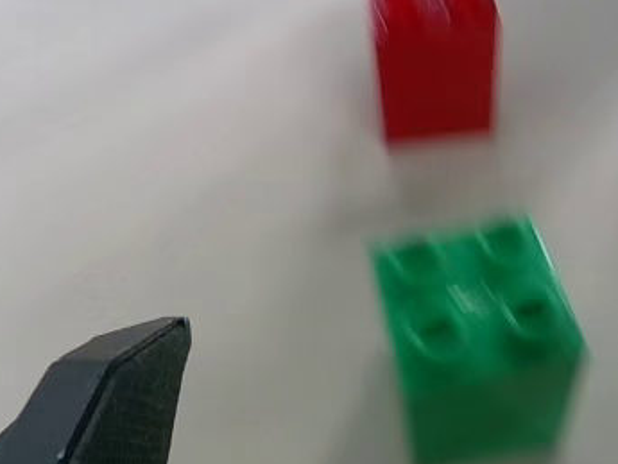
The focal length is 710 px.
Operator: Find the depth of the point at (x=604, y=226).
Robot: 6.7 in
Operator: How far is it from the point at (x=108, y=407) over to the point at (x=559, y=423)?
Robot: 3.6 in
Operator: farther from camera: the point at (x=511, y=110) than the point at (x=527, y=375)?
Robot: Yes
Operator: How far into the scene is the point at (x=559, y=423), counting from the camera?
Robot: 5.1 in
Operator: Not the pixel distance, the real one: how far is the point at (x=604, y=226) from the point at (x=393, y=312)?
Robot: 3.0 in
